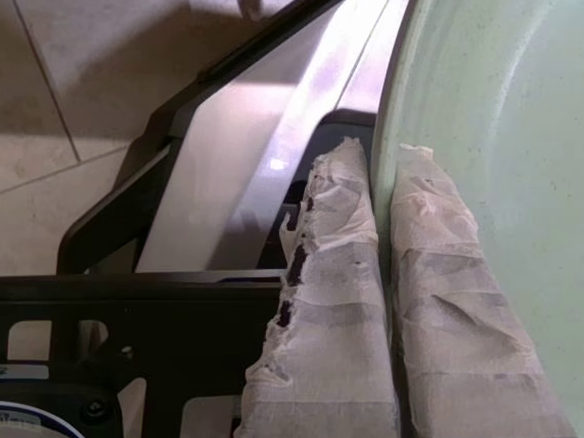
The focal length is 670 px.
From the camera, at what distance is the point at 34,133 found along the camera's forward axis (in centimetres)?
65.0

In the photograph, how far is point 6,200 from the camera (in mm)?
658

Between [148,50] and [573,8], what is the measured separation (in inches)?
22.39

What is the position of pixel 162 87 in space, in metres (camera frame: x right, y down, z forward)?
(-0.132, -0.135, 0.685)

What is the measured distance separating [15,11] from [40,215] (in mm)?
195

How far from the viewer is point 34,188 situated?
0.67m

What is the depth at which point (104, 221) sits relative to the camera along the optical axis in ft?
1.57

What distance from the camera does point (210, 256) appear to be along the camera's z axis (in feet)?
1.63

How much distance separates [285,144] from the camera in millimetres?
484

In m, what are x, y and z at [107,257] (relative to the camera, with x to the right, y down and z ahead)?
(-0.133, 0.028, 0.491)

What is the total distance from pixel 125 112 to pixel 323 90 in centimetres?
27.3

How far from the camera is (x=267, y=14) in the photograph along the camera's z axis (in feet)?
2.31

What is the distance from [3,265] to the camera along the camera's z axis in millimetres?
675

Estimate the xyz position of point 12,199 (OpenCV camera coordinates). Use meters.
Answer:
(-0.271, -0.020, 0.660)

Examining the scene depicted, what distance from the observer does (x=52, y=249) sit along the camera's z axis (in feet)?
2.26

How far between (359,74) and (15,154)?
35.7 centimetres

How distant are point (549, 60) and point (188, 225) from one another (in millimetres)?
362
